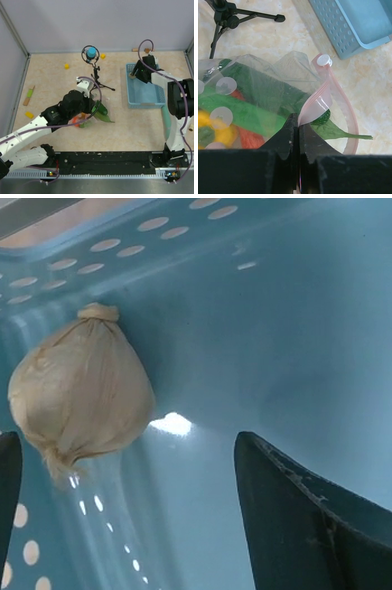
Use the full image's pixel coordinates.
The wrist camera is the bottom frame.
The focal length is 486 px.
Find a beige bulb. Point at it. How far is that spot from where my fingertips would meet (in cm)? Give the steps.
Where the fingertips would meet: pixel (128, 442), depth ≈ 14.9 cm
Beige bulb: pixel (81, 393), depth ≈ 14.5 cm
Ahead = object depth - fingertip depth = 14.5 - 14.9 = -0.4 cm
Right of the fingertips ≈ -1.4 cm
Down from the fingertips ≈ -1.5 cm
Straight-line distance = √(ahead² + right² + down²) = √((-0.4)² + (-1.4)² + (-1.5)²) = 2.1 cm
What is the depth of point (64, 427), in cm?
14.6
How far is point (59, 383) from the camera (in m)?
0.146
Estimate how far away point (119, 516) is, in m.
0.189
